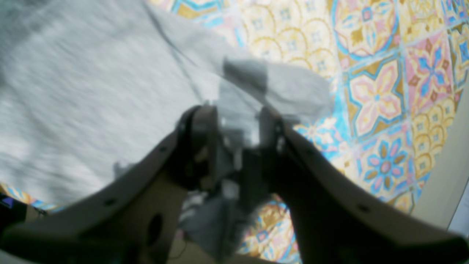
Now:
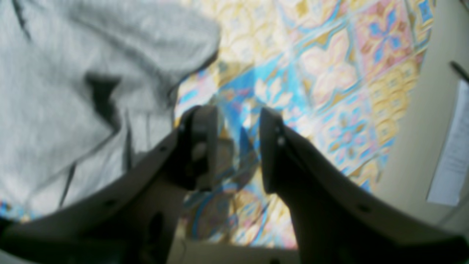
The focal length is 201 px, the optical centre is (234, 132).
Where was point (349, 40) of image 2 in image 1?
[398, 71]
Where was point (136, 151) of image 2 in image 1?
hidden
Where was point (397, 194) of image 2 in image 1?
hidden
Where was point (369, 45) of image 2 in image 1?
[416, 78]
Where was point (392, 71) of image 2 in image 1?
[434, 106]
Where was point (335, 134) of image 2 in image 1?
[374, 163]
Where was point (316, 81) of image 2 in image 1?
[361, 108]
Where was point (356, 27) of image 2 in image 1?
[406, 59]
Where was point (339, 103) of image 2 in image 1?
[381, 132]
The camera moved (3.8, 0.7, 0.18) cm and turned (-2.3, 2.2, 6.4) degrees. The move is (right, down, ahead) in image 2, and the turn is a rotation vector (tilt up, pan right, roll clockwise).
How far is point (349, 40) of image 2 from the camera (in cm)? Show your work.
In image 1: (398, 71)
Lens distortion: small
Without the rotation = (398, 71) rotated by (2.3, -2.2, -6.4) degrees = (380, 47)
Shift in x = 380 - 349 = 31 px
Pixels from centre = 380 - 234 = 146 px
Depth = (focal length * move right - pixels from centre * move ahead) / shift = (201 * 3.8 - 146 * 0.18) / 31 = (763.8 - 26.28) / 31 = 737.52 / 31 = 23.8 cm
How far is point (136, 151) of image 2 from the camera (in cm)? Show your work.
In image 1: hidden, so can't triangulate
Depth by eye: about 18.3 cm
